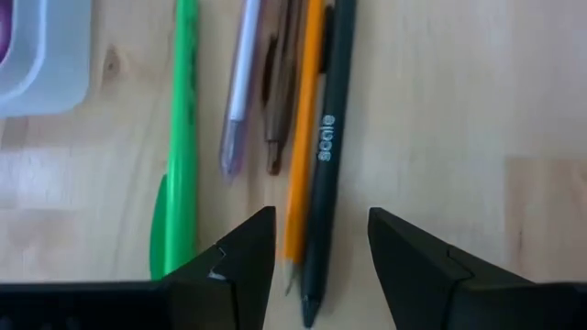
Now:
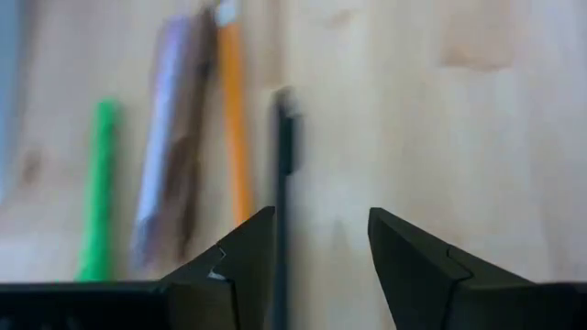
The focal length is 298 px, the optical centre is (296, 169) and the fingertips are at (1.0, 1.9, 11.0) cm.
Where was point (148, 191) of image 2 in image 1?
[237, 89]
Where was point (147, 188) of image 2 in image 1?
[236, 87]
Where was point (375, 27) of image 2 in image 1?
out of view
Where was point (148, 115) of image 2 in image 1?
[239, 2]
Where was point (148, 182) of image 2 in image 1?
[239, 79]
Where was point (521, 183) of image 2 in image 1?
out of view
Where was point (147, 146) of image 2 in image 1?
[239, 40]
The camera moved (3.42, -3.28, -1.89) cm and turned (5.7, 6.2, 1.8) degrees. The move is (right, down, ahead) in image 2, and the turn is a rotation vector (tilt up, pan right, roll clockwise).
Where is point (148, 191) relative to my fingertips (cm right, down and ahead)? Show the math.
In image 1: (237, 89)
Lens distortion: small
With the camera's turn undone = (237, 89) rotated by (-5.7, -6.2, -1.8) degrees = (202, 121)
Parallax in y = 121 − 191 = -70 px
Pixels from centre = 121 − 169 = -48 px
Depth = (focal length × move down − pixels from centre × move ahead) ÷ parallax = (298 × (-3.28) − (-48) × (-1.89)) ÷ (-70) = (-977.44 − 90.72) ÷ (-70) = -1068.16 ÷ (-70) = 15.3 cm
Right of the camera = (x − centre x) × depth ÷ focal length = (148 − 296) × 15.3 ÷ 298 = -7.6 cm
Down from the camera = (y − centre y) × depth ÷ focal length = (191 − 169) × 15.3 ÷ 298 = 1.1 cm
Offset = (right, down, depth) − fingertips = (-7.6, 1.1, 15.3) − (1.0, 1.9, 11.0) = (-8.6, -0.8, 4.3) cm
Between the fingers? no
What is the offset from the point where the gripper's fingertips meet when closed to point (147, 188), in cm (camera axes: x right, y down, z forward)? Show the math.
In image 1: (236, 87)
Lens distortion: small
With the camera's turn undone = (236, 87) rotated by (-5.7, -6.2, -1.8) degrees = (201, 119)
Parallax in y = 119 − 188 = -69 px
Pixels from centre = 119 − 169 = -50 px
Depth = (focal length × move down − pixels from centre × move ahead) ÷ parallax = (298 × (-3.28) − (-50) × (-1.89)) ÷ (-69) = (-977.44 − 94.5) ÷ (-69) = -1071.94 ÷ (-69) = 15.5 cm
Right of the camera = (x − centre x) × depth ÷ focal length = (147 − 296) × 15.5 ÷ 298 = -7.8 cm
Down from the camera = (y − centre y) × depth ÷ focal length = (188 − 169) × 15.5 ÷ 298 = 1.0 cm
Offset = (right, down, depth) − fingertips = (-7.8, 1.0, 15.5) − (1.0, 1.9, 11.0) = (-8.8, -0.9, 4.5) cm
Between the fingers? no
